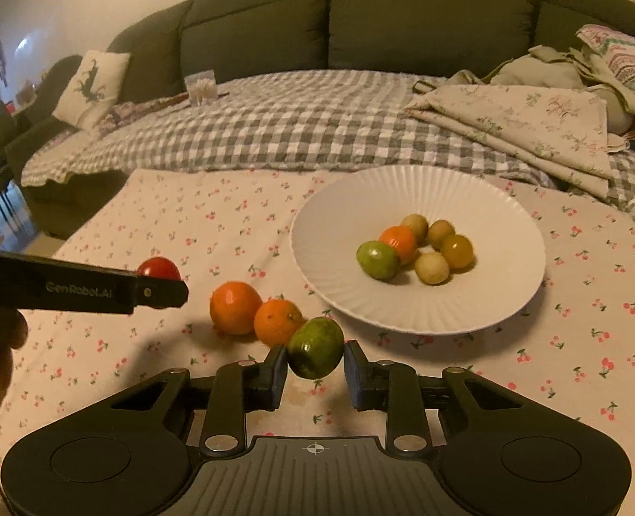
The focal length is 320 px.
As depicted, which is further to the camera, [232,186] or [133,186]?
[133,186]

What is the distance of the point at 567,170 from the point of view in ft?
0.99

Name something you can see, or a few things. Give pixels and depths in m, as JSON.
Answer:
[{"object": "white plate", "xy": [509, 275], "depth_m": 0.216}, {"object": "green fruit", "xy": [316, 346], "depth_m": 0.130}]

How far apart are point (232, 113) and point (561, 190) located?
0.52 meters

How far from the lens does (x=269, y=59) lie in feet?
2.83

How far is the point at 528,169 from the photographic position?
12.26 inches

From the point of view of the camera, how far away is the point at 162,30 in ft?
3.12

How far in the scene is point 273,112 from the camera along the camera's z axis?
0.47 m

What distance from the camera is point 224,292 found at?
0.23m

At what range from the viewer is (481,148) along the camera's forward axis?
35.7 centimetres

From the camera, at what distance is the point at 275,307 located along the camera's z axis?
0.22m

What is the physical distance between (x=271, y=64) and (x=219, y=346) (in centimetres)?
92.1

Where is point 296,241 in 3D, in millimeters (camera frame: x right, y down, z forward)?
(-17, -14, 258)

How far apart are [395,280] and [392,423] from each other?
0.649ft

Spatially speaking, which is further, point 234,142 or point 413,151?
point 234,142

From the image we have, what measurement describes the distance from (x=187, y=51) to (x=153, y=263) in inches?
45.34

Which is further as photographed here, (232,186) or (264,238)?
(232,186)

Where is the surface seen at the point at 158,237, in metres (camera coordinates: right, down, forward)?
(-0.202, -0.027, 0.374)
